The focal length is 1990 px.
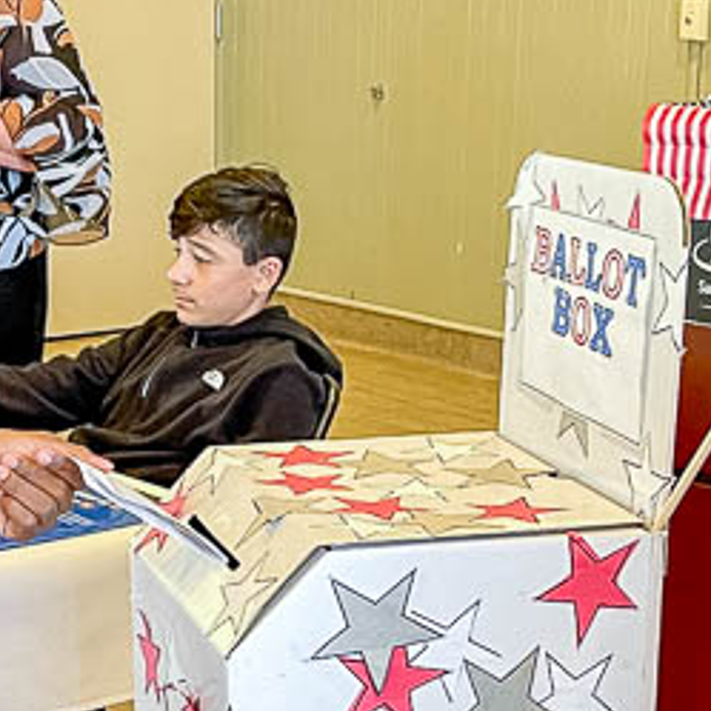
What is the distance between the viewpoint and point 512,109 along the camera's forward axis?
22.2 feet

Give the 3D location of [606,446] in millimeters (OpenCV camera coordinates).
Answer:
(208, 76, 1642)

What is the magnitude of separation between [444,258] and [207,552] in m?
5.57

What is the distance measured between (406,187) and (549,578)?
18.9ft

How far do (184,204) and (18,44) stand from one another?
1.67 ft

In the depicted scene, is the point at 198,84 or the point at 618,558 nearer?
the point at 618,558

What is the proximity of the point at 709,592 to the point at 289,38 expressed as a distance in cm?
517

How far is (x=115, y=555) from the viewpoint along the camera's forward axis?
237 cm

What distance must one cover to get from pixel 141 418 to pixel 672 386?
1272 mm

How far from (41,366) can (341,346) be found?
464 centimetres

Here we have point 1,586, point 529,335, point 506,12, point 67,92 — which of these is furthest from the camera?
point 506,12

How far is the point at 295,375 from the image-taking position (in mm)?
2627

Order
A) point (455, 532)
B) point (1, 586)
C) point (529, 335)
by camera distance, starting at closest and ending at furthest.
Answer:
point (455, 532) → point (529, 335) → point (1, 586)

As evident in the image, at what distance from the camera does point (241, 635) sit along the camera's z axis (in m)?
1.45

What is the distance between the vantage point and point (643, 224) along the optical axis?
1604 mm

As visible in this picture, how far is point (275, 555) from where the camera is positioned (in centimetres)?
150

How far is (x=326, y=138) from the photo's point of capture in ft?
24.9

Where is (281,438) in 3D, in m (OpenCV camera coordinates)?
(-0.10, 0.11, 2.59)

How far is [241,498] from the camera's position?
5.38 feet

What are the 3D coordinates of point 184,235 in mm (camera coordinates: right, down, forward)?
(-227, -158, 2655)

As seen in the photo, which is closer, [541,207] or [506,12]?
[541,207]

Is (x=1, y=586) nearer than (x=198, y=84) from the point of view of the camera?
Yes

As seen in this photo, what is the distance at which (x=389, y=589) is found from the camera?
148 centimetres
